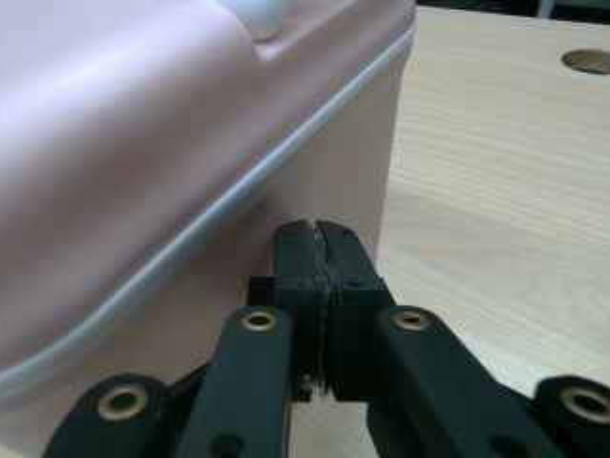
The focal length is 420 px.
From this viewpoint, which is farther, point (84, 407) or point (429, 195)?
point (429, 195)

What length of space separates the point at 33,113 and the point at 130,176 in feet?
0.053

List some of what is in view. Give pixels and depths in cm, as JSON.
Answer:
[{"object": "box wall", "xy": [328, 163], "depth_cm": 12.4}]

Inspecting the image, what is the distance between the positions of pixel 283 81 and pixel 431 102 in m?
0.279

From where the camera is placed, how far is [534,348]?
188mm

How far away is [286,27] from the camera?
0.089 m

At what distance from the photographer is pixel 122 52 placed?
0.215 ft

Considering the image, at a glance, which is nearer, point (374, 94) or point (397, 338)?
point (397, 338)

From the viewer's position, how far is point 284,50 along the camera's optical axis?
86 mm

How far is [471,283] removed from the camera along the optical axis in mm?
214

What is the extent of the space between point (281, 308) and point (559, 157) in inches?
10.63

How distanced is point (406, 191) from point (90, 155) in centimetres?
22.6

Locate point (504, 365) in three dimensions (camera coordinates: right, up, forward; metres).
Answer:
(0.085, -0.059, 0.184)

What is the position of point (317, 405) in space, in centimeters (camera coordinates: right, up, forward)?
(0.5, -7.3, 17.3)

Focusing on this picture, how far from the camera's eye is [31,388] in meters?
0.059

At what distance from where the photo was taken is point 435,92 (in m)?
0.348

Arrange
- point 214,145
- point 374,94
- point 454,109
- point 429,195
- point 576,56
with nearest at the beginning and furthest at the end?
point 214,145 < point 374,94 < point 429,195 < point 454,109 < point 576,56

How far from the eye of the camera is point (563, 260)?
222mm
